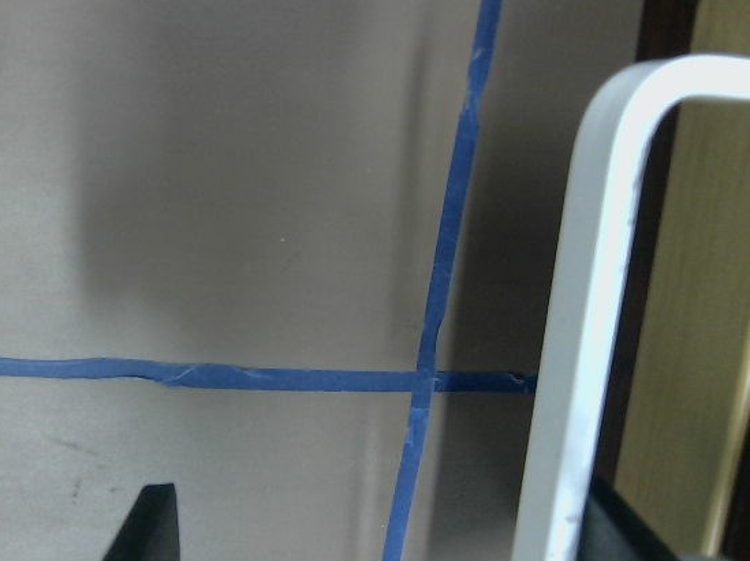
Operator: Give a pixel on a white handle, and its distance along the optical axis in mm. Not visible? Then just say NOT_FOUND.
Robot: (x=600, y=348), 148 mm
